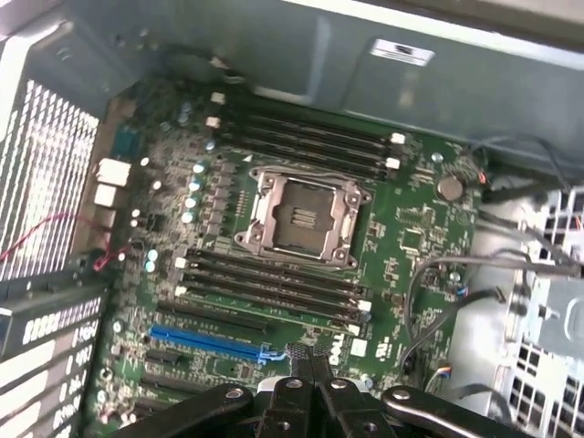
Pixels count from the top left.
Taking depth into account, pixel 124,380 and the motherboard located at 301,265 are 17 centimeters apart.
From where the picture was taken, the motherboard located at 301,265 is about 30 centimeters away.
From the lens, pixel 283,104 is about 30 centimeters away.
